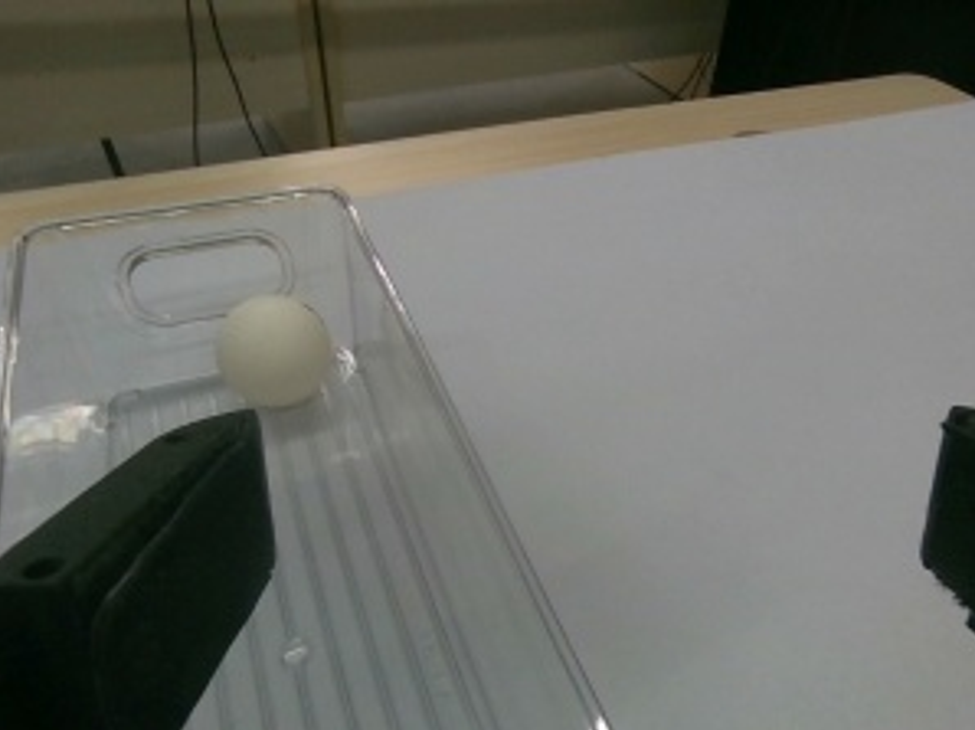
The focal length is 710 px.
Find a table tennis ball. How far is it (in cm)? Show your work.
Pixel: (269, 342)
Opposite edges: (217, 350), (328, 350)
Span in the image = 328 - 217 = 111 px
Physical span: about 3.7 cm
Distance = focal length * physical span / span in the image = 710 * 3.7 / 111 = 23.7 cm
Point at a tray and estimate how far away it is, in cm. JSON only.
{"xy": [400, 679], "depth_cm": 19.4}
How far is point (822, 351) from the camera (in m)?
0.31
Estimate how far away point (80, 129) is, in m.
1.23
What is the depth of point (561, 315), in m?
0.31
